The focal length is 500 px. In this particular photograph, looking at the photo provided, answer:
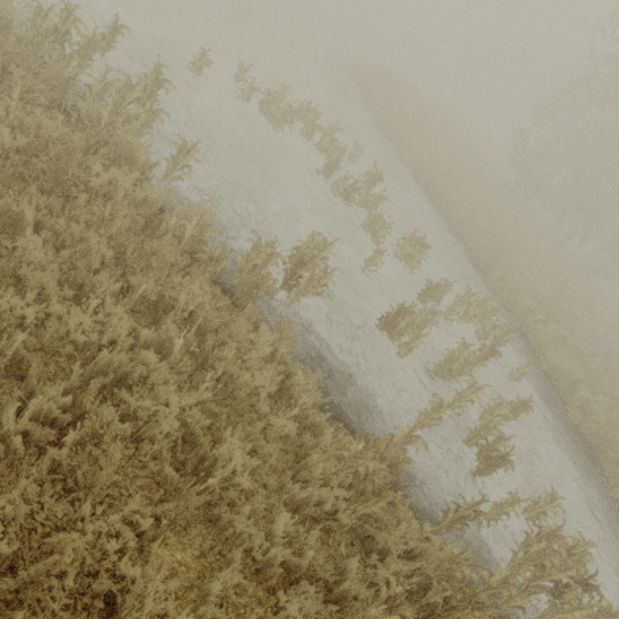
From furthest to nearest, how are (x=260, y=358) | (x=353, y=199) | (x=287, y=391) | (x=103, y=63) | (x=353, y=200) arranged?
(x=353, y=199) → (x=353, y=200) → (x=103, y=63) → (x=287, y=391) → (x=260, y=358)

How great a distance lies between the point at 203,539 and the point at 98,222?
3049 millimetres

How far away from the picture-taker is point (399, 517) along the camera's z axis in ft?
18.2

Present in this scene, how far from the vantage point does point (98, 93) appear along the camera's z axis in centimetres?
679

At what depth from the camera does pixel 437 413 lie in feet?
23.0

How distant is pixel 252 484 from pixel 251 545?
0.58 m

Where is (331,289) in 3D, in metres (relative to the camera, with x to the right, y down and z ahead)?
(0.40, -0.35, 8.78)

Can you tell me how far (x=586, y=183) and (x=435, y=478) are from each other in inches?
952

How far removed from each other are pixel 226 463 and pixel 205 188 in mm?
5047

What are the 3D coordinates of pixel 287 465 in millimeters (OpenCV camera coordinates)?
(-221, 1610, 5176)

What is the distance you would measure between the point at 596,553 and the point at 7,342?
955cm

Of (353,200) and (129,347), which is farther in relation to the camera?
(353,200)

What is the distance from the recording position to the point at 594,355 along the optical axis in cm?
1592

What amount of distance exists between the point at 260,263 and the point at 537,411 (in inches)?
318

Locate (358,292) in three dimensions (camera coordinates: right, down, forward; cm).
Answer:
(93, -32, 950)

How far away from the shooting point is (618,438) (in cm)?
1146

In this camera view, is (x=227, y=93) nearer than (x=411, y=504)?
No

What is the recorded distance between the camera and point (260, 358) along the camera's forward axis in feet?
17.9

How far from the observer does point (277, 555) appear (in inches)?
162

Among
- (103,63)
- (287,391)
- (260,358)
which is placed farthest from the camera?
(103,63)

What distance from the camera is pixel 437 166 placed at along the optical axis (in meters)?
20.5

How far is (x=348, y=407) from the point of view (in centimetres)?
661

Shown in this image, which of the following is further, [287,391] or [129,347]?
[287,391]
